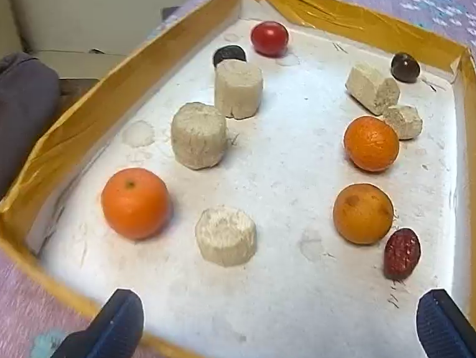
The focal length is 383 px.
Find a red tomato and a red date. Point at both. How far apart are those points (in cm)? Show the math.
Red tomato: at (269, 38), depth ≈ 29.7 cm
Red date: at (401, 252), depth ≈ 18.3 cm
Gap in the image plane ≈ 16.8 cm
Depth gap = 29.7 − 18.3 = 11.4 cm
Total distance = √(gap in the image plane² + depth gap²) = √(16.8² + 11.4²) = 20.3 cm
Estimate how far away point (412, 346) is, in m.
0.17
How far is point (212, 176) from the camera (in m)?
0.22
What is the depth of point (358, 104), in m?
0.28
